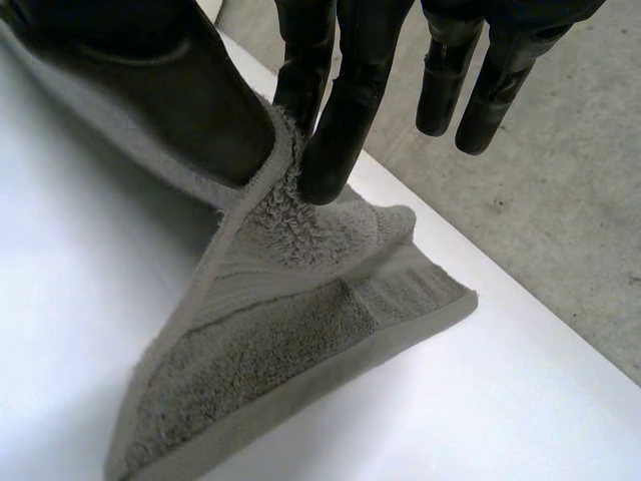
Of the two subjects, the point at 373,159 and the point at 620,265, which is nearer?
the point at 620,265

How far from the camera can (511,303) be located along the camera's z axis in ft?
1.77

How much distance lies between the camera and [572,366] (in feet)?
1.59

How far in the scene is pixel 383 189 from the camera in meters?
0.62

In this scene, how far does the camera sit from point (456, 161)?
660 millimetres

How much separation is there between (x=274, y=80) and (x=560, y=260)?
2.068 ft

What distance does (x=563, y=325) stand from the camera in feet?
1.87

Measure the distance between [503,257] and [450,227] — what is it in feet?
0.31

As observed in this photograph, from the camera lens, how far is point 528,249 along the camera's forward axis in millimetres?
608

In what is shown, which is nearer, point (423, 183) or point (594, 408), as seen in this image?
point (594, 408)

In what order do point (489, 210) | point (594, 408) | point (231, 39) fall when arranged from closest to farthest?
1. point (594, 408)
2. point (489, 210)
3. point (231, 39)

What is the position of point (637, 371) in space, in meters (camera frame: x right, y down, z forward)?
(0.443, 0.185, 0.540)

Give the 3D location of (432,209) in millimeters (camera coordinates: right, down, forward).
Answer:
(199, -47, 681)

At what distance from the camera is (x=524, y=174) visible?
60.1cm

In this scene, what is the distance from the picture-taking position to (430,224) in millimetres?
615

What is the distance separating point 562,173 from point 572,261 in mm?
129

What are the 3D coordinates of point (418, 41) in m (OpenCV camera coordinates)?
(0.175, -0.338, 0.677)

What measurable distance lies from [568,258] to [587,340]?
0.12 metres

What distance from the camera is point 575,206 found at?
565mm

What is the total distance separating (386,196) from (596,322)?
352 mm

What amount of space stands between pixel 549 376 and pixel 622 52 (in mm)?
433

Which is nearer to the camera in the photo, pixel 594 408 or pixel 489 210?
pixel 594 408

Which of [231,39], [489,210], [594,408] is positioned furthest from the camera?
[231,39]
